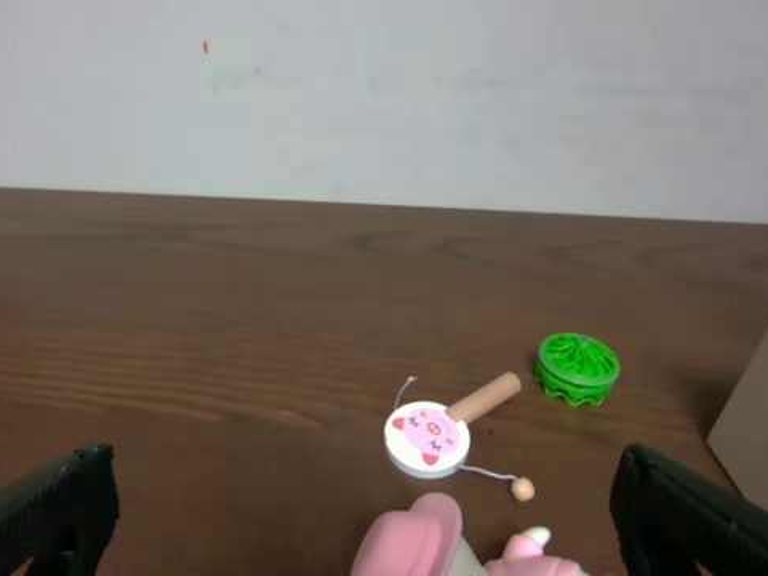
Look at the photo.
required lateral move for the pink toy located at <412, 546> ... right
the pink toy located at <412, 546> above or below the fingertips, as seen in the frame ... below
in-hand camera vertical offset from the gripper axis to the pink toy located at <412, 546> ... 4.2 inches down
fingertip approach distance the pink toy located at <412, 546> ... 2.6 inches
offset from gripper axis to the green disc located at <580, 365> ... 5.7 inches right / 4.8 inches down
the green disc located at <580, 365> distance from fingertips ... 11.2 inches
